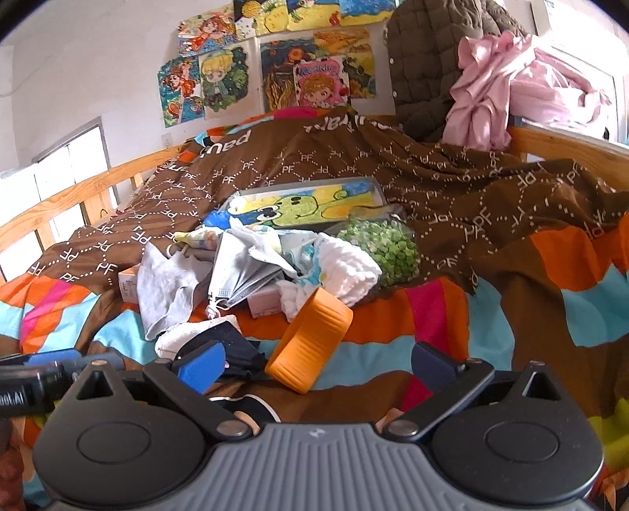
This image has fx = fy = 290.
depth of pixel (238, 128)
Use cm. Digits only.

94.1

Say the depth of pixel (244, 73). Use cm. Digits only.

112.5

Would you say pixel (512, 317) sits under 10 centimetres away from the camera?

No.

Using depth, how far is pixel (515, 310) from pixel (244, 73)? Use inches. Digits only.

56.8

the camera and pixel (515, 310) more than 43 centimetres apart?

No.

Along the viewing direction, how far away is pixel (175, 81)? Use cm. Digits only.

113.1

